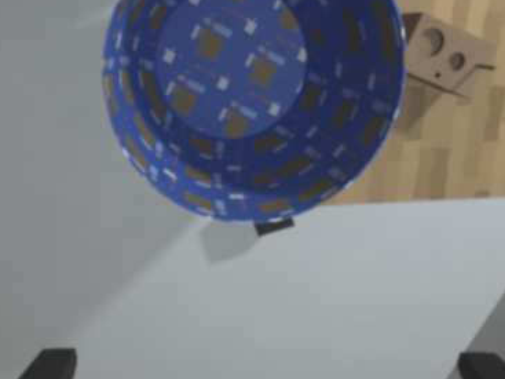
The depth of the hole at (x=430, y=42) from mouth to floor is 9 millimeters.
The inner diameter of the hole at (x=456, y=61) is 19 millimeters.
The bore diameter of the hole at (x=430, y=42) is 28 millimeters.
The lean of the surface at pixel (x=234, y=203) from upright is 2°.
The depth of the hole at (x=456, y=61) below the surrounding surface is 9 millimeters.
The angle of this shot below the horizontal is 70°.
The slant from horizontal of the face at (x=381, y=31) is 88°.
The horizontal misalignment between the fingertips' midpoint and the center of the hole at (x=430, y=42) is 241 millimeters.
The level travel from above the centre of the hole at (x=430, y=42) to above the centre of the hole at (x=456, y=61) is 35 millimeters.
